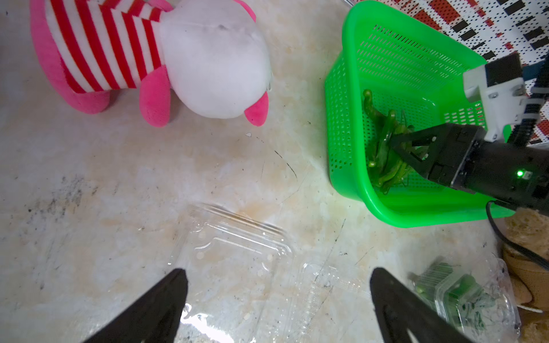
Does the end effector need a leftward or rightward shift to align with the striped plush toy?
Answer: The striped plush toy? left.
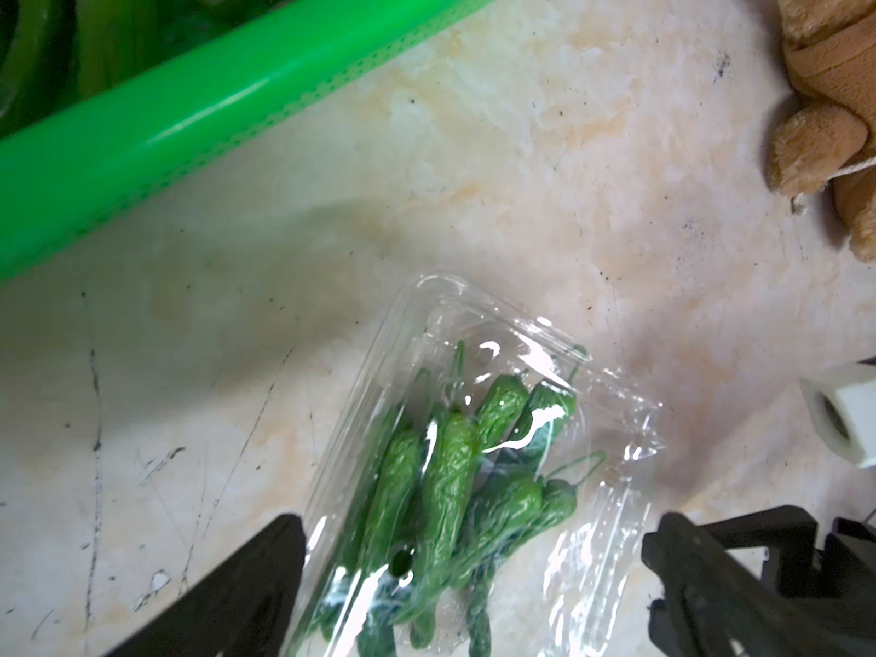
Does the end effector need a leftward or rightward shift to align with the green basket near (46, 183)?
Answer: The green basket? left.
